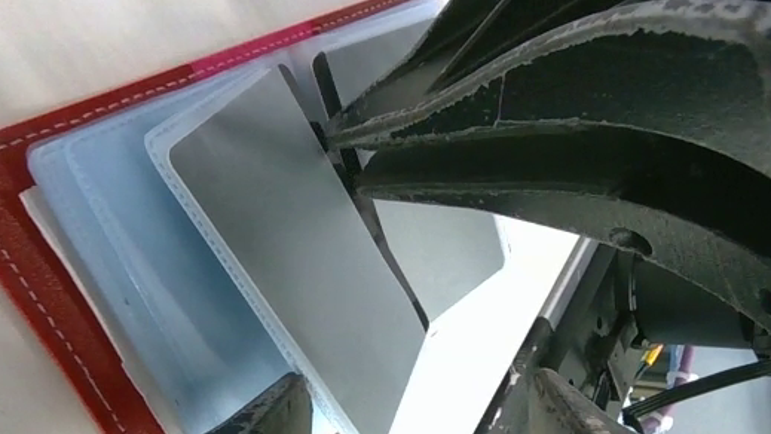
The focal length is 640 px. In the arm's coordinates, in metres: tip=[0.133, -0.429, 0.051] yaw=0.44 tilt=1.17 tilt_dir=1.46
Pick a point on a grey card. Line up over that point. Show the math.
Grey card: pixel (233, 150)
Going straight down, the gripper lands at: (363, 381)
Gap right in the picture ≈ -0.034 m
Gap up in the picture ≈ 0.052 m
Picture right, in the arm's axes = (cos(yaw), sin(yaw)) = (cos(0.44), sin(0.44)) = (0.905, 0.426)
Picture up, in the arm's axes = (-sin(yaw), cos(yaw)) = (-0.426, 0.905)
Move = gap right × picture right + gap up × picture up = -0.034 × (0.905, 0.426) + 0.052 × (-0.426, 0.905) = (-0.053, 0.033) m
Goal = tip + move = (0.133, -0.429) + (-0.053, 0.033) = (0.080, -0.396) m
Length of the move = √((-0.053)² + 0.033²) = 0.062 m
Lined up already (within 0.02 m)? 0.062 ≥ 0.02, so no
